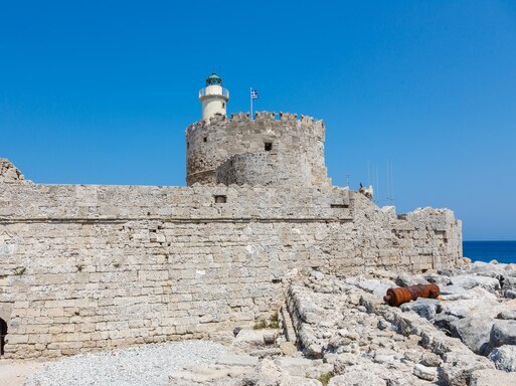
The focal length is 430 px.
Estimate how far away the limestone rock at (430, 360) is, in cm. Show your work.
Edge pixels: (419, 359), (441, 360)
Real span ≈ 33.9 cm
Span in the image = √((441 − 419)² + (360 − 359)²) = 22 px
Depth = focal length × real span ÷ span in the image = 430 × 33.9 ÷ 22 = 662.6 cm
